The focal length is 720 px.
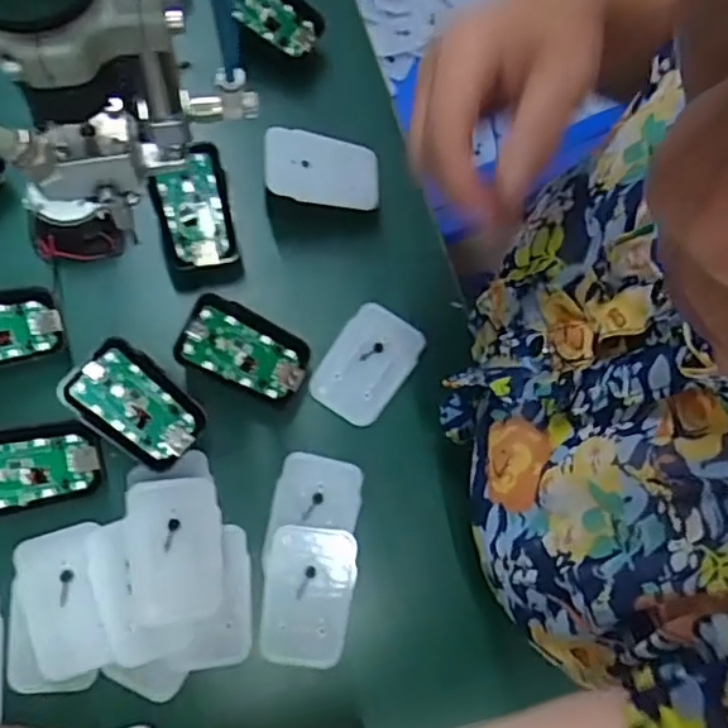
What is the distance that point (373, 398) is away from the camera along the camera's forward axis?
420 millimetres

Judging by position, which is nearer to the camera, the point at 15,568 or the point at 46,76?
the point at 46,76

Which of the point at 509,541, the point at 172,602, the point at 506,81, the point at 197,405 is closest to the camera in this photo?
the point at 506,81

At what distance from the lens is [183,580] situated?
1.176ft

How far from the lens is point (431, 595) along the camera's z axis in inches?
20.12

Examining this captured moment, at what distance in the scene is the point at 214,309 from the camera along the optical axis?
1.285 ft

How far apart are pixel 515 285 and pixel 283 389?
0.457ft

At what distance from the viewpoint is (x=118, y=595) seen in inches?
14.25

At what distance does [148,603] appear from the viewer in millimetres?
351

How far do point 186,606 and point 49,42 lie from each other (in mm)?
265

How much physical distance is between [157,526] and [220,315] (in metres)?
0.12

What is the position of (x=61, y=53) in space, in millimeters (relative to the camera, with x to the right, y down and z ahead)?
(-76, -78, 180)

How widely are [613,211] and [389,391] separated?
0.17 metres

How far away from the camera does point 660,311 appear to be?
26.0 cm

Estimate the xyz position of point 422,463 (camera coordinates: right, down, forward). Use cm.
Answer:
(4.0, 6.7, 48.7)

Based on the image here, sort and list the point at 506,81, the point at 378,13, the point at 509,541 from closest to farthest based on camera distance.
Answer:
1. the point at 506,81
2. the point at 509,541
3. the point at 378,13

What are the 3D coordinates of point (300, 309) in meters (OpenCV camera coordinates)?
(-0.041, -0.035, 0.458)

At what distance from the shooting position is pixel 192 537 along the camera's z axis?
36.7 cm

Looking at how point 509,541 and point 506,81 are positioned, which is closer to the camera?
point 506,81

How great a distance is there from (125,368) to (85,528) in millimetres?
86

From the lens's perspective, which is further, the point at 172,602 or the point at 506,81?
the point at 172,602

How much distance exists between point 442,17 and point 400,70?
91 mm

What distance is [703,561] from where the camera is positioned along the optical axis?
219 mm
